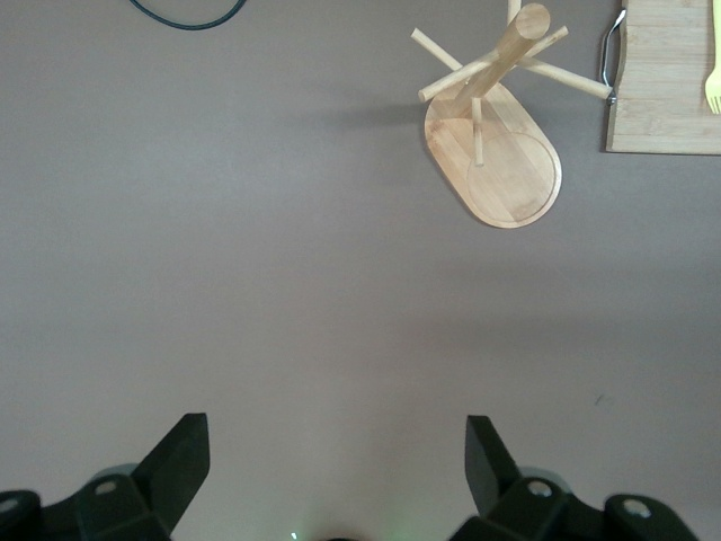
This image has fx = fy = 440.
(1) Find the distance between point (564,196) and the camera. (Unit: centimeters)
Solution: 60.4 cm
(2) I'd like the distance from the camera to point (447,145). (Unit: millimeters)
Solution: 588 mm
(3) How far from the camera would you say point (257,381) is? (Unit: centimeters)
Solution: 65.8 cm
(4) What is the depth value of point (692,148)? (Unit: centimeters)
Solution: 57.6 cm
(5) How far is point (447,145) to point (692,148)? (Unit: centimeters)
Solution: 32.4 cm
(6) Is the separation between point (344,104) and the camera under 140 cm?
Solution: yes
